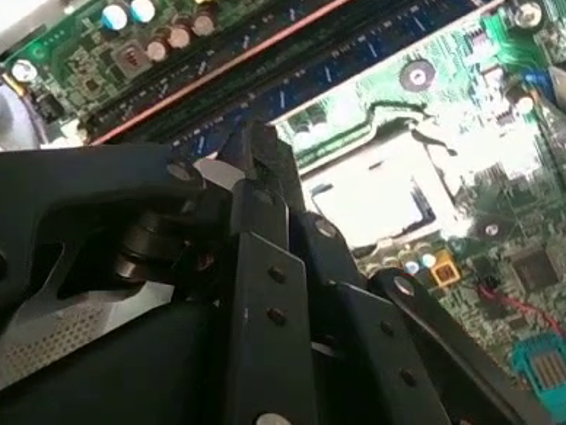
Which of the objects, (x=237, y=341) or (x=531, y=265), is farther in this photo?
(x=531, y=265)

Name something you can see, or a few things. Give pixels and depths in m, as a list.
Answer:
- CPU [388, 187]: 0.223 m

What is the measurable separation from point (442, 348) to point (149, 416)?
2.33 inches

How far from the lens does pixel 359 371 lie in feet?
0.278

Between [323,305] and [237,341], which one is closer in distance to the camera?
[237,341]

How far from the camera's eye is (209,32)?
17.9 cm

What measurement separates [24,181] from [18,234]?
0.041 ft

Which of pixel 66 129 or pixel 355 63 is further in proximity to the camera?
pixel 66 129

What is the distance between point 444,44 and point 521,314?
0.440 ft

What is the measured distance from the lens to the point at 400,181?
8.72 inches

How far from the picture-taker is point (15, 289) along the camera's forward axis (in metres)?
0.066

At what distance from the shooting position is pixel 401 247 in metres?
0.239

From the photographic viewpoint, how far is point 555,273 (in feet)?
0.824

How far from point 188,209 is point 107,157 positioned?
0.058ft

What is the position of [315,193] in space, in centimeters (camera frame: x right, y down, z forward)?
(1.2, -0.7, 22.4)

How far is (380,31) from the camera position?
177mm

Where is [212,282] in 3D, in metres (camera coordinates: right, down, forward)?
(-0.012, 0.012, 0.099)

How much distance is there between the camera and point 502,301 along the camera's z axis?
0.262 meters
